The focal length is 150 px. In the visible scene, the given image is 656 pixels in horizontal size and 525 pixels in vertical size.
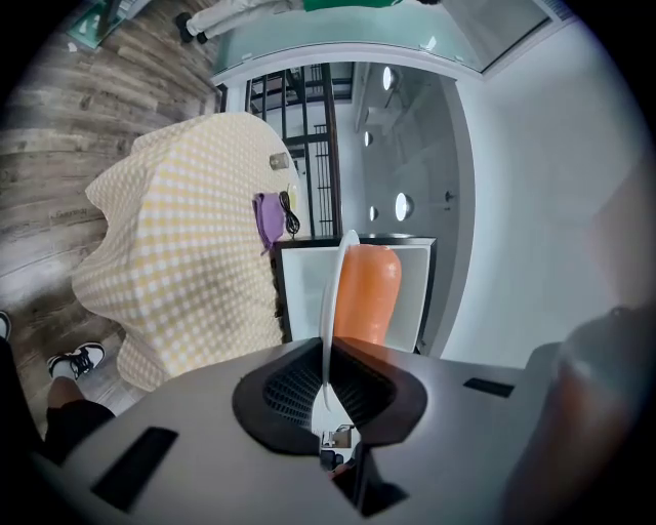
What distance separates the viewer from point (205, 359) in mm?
182

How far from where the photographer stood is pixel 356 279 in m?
0.10

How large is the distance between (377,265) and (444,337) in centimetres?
182.8

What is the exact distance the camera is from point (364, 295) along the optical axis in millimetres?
100

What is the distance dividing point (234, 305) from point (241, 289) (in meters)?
0.04

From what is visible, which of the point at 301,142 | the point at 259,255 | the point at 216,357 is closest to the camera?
the point at 216,357

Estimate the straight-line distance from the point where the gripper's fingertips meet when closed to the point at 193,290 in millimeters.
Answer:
212

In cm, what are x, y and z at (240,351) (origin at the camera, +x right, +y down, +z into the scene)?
(-17.8, 18.4, 26.7)

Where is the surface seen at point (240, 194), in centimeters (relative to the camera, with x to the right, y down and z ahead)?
(-18.3, -14.3, 28.7)

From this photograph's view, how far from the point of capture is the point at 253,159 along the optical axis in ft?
1.06

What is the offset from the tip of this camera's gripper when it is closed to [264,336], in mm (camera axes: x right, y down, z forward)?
(-170, 143, 255)

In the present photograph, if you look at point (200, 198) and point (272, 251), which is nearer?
point (200, 198)

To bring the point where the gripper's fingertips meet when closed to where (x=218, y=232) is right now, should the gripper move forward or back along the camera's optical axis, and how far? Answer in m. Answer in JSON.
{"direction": "forward", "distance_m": 0.124}

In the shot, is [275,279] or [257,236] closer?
[257,236]

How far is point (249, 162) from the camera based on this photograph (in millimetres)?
307

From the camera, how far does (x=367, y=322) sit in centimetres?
10.3

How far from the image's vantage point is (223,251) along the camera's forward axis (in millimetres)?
247

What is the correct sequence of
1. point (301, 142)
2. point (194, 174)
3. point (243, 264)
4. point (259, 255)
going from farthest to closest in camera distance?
point (301, 142) → point (259, 255) → point (243, 264) → point (194, 174)

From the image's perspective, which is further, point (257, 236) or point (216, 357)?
point (257, 236)

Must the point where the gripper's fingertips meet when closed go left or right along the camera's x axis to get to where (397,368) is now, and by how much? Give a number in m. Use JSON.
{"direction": "right", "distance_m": 0.024}

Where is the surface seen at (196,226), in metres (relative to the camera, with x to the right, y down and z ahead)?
(-0.193, -0.053, 0.186)

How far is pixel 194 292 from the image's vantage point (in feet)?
0.60

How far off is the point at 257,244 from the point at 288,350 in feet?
1.07

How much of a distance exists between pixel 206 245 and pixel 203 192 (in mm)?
85

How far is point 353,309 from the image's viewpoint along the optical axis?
102 mm

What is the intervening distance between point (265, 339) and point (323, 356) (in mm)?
349

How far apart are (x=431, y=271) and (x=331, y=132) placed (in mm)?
1151
